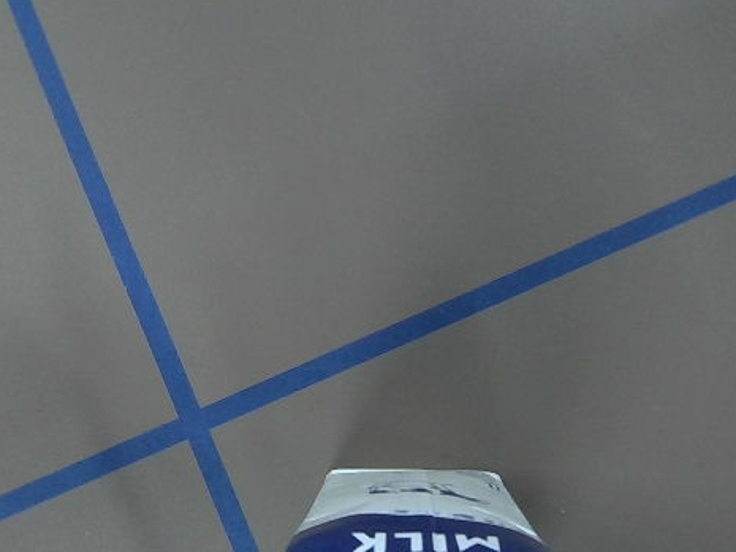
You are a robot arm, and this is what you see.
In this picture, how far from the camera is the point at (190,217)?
Somewhere near 324 millimetres.
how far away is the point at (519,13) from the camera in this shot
328 millimetres, roughly.
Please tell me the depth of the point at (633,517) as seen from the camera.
Approximately 303 millimetres.
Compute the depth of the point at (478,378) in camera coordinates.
312 millimetres, roughly.
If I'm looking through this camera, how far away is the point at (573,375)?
Looks like 311 millimetres.
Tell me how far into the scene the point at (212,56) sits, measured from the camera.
Roughly 331 millimetres from the viewpoint.
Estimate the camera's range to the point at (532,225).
It's about 318 millimetres away.
